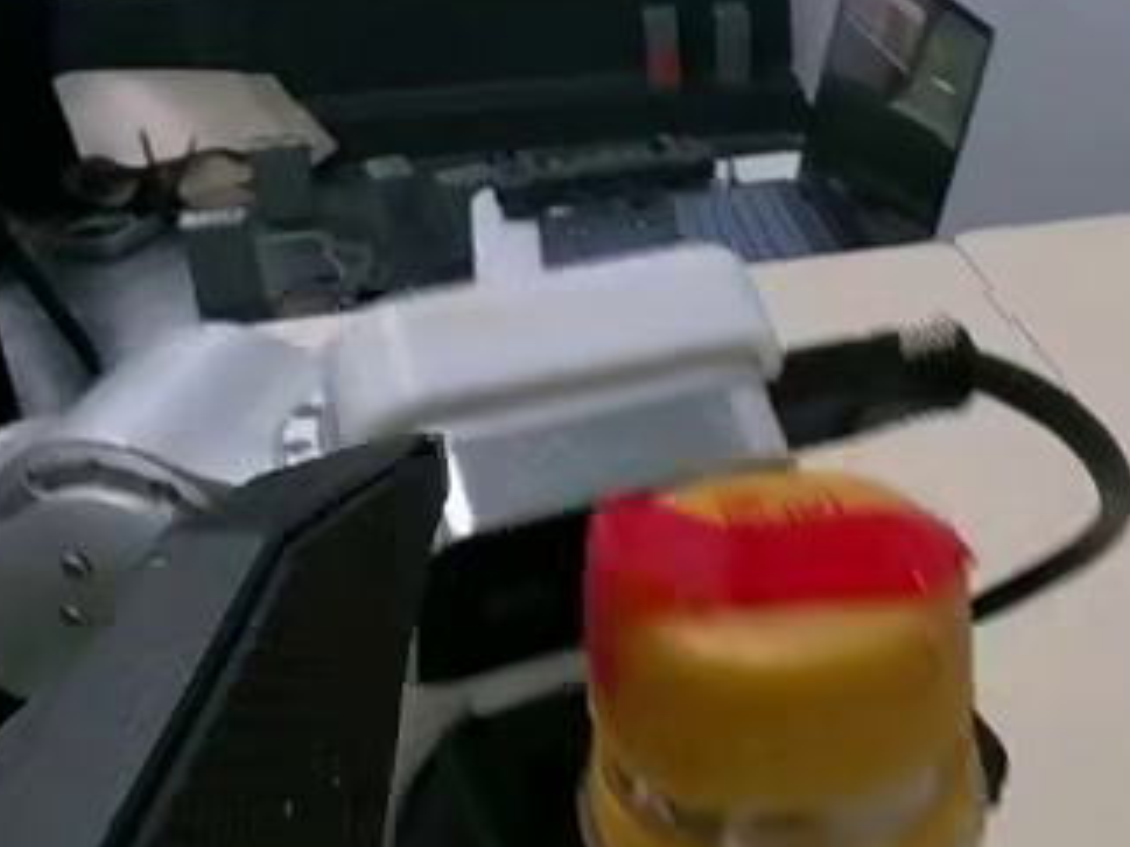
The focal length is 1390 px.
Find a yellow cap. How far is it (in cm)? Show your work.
Pixel: (781, 785)
Opposite edges: (592, 703), (970, 703)
Apparent size = 970 - 592 = 378 px
Real size ≈ 2.7 cm
Distance = focal length * real size / apparent size = 1390 * 2.7 / 378 = 9.9 cm
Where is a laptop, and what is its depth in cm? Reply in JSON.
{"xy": [907, 50], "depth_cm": 90.8}
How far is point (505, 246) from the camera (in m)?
0.96
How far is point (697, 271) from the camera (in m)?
0.14
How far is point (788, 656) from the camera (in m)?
0.09
